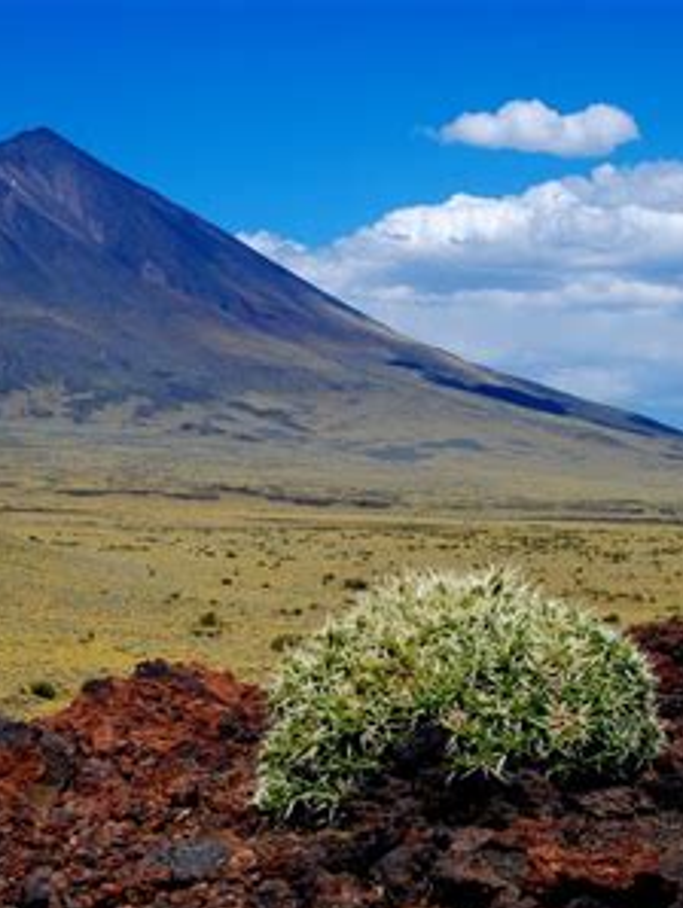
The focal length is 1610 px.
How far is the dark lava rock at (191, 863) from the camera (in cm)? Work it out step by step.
Endpoints: (153, 863), (228, 854)
Real size ≈ 39.1 cm
Apparent size = √((228 − 153)² + (863 − 854)²) = 76 px
Depth = focal length × real size / apparent size = 1610 × 39.1 / 76 = 828.3 cm
